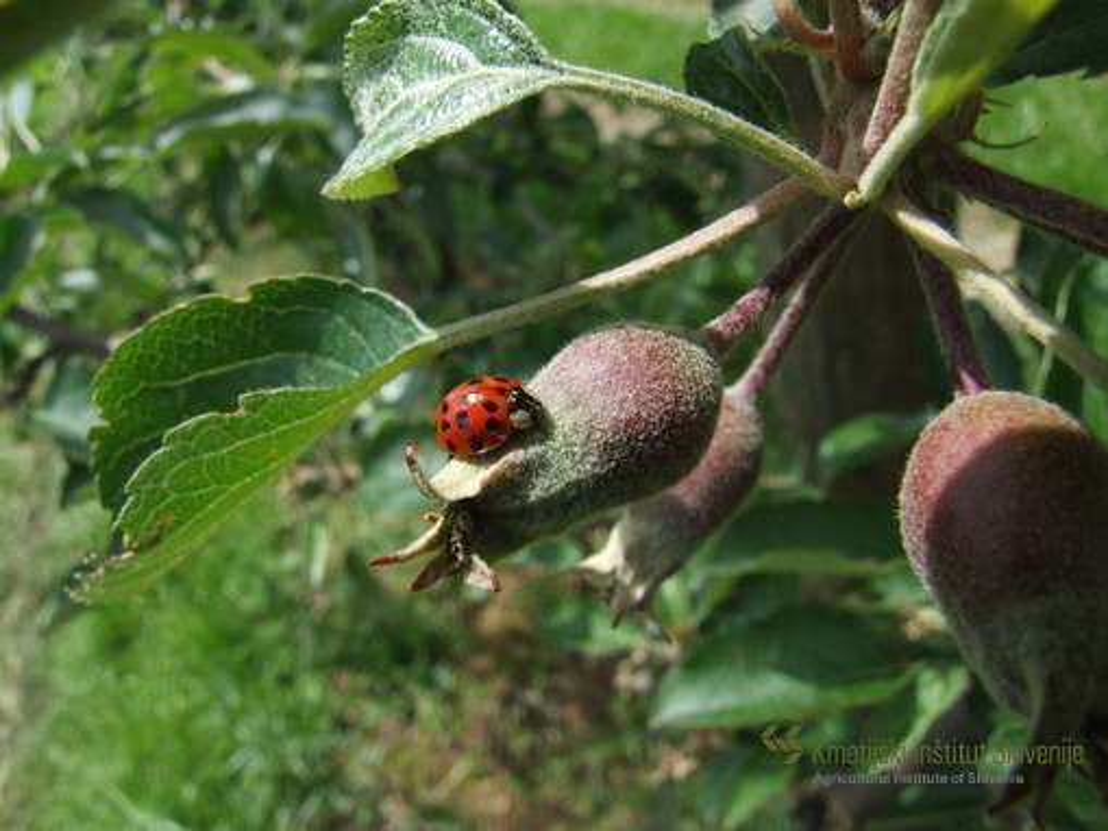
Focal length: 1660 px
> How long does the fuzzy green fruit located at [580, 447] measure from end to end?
Around 3 centimeters.
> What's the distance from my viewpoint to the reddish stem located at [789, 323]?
Around 13 centimeters.
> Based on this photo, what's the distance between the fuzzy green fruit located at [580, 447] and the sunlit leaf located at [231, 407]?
Around 3 centimeters.
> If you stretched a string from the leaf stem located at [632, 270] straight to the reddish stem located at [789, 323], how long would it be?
Around 2 centimeters.
